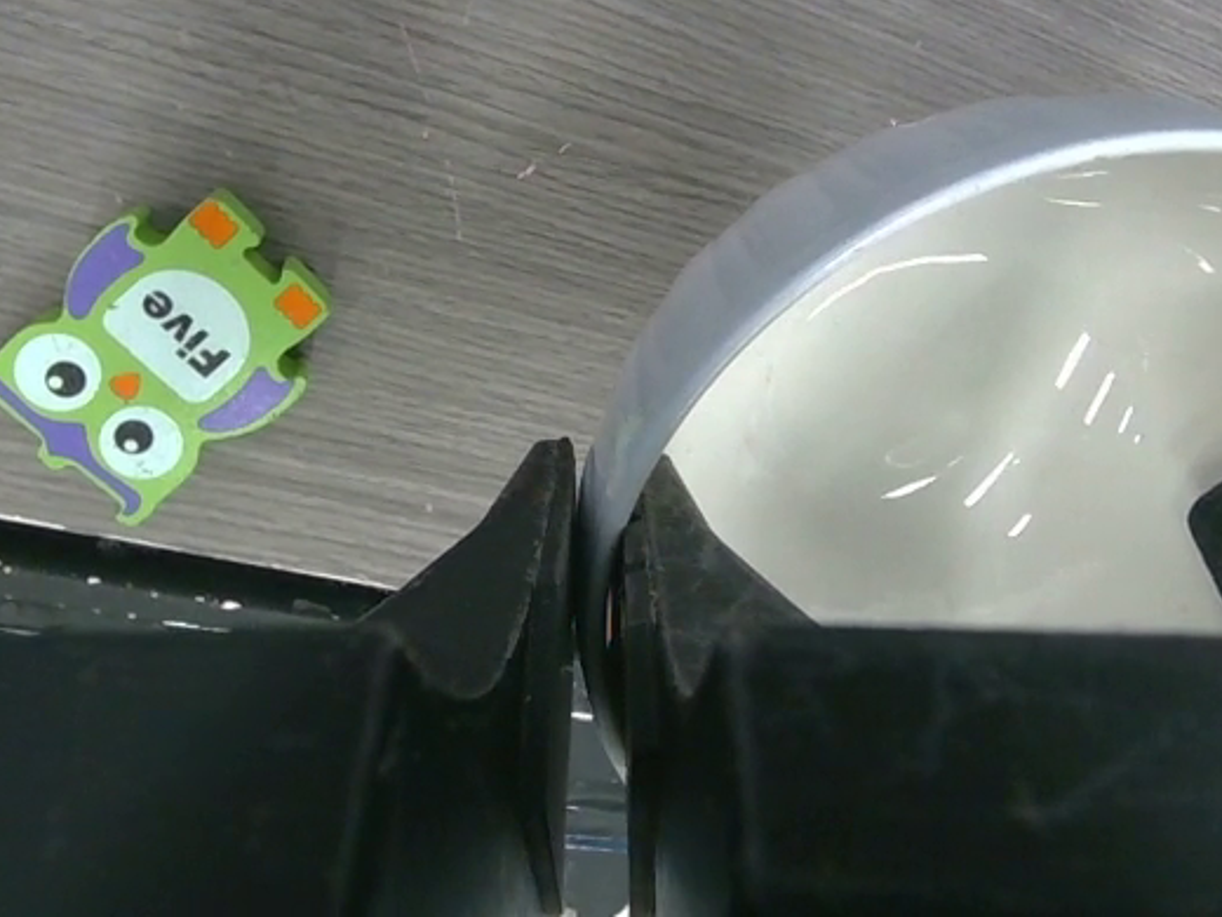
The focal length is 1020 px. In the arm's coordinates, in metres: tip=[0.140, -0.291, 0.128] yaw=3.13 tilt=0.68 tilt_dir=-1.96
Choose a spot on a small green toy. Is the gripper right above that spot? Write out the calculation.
Small green toy: at (156, 370)
Going straight down, the gripper lands at: (463, 320)
Offset right in the picture ≈ -0.071 m
Offset up in the picture ≈ -0.004 m
Picture right, in the arm's axes = (cos(yaw), sin(yaw)) = (cos(3.13), sin(3.13)) = (-1.000, 0.012)
Picture up, in the arm's axes = (-sin(yaw), cos(yaw)) = (-0.012, -1.000)
Move = offset right · picture right + offset up · picture up = -0.071 · (-1.000, 0.012) + (-0.004) · (-0.012, -1.000) = (0.071, 0.003) m
New position = tip + move = (0.140, -0.291) + (0.071, 0.003) = (0.211, -0.288) m
Distance to move = √(0.071² + 0.003²) = 0.071 m
Lined up (within 0.02 m)? 0.071 ≥ 0.02, so no
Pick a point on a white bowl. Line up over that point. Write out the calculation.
White bowl: at (1089, 304)
Going straight down, the gripper lands at: (463, 320)
Offset right in the picture ≈ 0.084 m
Offset up in the picture ≈ 0.022 m
Picture right, in the arm's axes = (cos(yaw), sin(yaw)) = (cos(3.13), sin(3.13)) = (-1.000, 0.012)
Picture up, in the arm's axes = (-sin(yaw), cos(yaw)) = (-0.012, -1.000)
Move = offset right · picture right + offset up · picture up = 0.084 · (-1.000, 0.012) + 0.022 · (-0.012, -1.000) = (-0.084, -0.021) m
New position = tip + move = (0.140, -0.291) + (-0.084, -0.021) = (0.056, -0.312) m
Distance to move = √((-0.084)² + (-0.021)²) = 0.087 m
Lined up to begin with (within 0.02 m)? 0.087 ≥ 0.02, so no
